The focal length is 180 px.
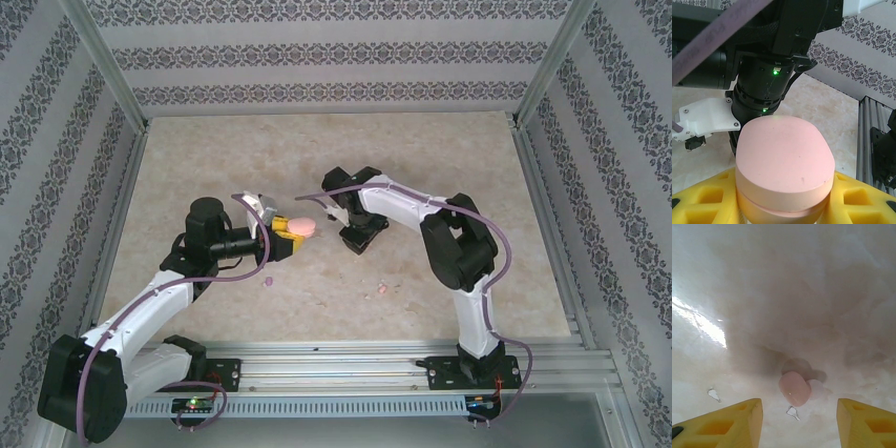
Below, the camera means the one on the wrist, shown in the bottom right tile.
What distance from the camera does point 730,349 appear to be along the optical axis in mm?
98

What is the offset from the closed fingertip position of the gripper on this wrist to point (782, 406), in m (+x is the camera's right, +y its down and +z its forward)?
(-0.009, 0.010, 0.029)

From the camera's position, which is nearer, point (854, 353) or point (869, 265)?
point (869, 265)

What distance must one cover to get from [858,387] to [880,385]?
0.050 feet

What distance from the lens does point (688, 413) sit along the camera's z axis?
0.390 ft

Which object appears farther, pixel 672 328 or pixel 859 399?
pixel 859 399

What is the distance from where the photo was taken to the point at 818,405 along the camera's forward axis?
123 mm

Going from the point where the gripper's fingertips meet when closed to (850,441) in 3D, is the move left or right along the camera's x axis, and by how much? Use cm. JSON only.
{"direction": "right", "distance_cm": 1.8}

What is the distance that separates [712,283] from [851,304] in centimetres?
6.5

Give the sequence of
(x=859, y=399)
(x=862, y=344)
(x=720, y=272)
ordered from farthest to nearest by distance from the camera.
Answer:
(x=859, y=399), (x=862, y=344), (x=720, y=272)

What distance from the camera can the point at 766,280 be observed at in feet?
0.269

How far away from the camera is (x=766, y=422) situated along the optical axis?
0.419 feet

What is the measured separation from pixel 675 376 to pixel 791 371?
6.4 cm

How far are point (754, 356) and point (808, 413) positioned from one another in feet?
0.197

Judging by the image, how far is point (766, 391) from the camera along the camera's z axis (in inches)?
4.48

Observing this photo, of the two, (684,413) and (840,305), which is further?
(684,413)

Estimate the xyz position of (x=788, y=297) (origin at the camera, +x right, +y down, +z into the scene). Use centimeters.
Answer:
(0.2, -1.8, 8.6)

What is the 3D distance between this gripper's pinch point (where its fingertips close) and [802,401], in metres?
0.004

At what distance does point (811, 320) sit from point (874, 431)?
0.183 ft

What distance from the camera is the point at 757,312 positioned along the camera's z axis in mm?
89

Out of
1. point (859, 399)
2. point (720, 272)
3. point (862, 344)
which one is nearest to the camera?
point (720, 272)

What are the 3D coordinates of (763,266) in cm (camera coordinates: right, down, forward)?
(-0.9, -3.0, 7.9)

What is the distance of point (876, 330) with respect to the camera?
0.319 feet

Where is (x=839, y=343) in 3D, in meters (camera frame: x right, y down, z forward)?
(0.031, 0.004, 0.100)

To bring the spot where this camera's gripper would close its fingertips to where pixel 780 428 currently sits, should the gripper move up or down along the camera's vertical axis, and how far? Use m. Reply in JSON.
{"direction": "down", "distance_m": 0.030}

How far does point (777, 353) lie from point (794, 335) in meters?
0.014

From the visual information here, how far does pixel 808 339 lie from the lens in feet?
0.320
